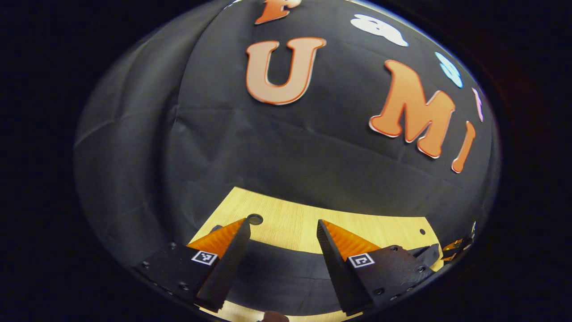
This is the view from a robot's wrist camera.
Prompt: Camera distance of pixel (342, 240)? Answer in millimeters. Just the number.
Response: 101

Prompt: pixel (357, 177) further from lens than pixel (338, 104)
Answer yes or no.
Response: yes

Prompt: Need depth of pixel (336, 183) from the camera. Answer in millimeters. Just the number.
Response: 499

Prompt: Is distance camera to pixel (316, 62) smaller than 200 mm? Answer yes or no.
Response: no

Prompt: What's the 3D distance pixel (342, 240) to pixel (316, 62)? Answer in millimeters. Just the number.
Response: 483

Prompt: does pixel (317, 144) sit further than 1000 mm away from the lens
Answer yes or no.
Response: no

Prompt: In three-dimensional space, how far apart are pixel (357, 177) and pixel (396, 97)? Answer in millimeters. Just the number.
Response: 347

